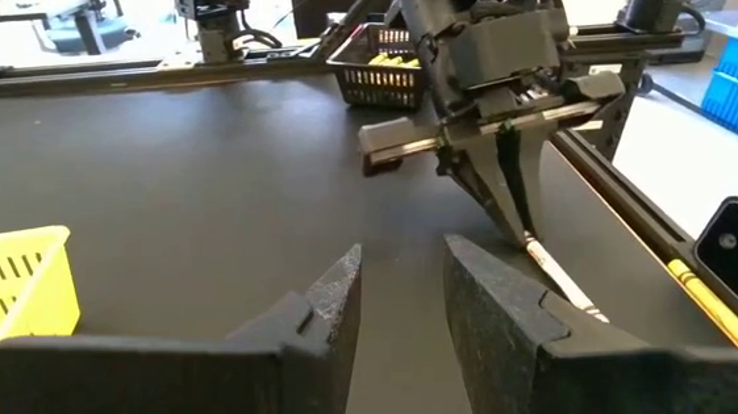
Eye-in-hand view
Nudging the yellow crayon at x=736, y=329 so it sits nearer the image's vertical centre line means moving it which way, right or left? left
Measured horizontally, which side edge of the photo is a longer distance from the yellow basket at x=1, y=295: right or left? right
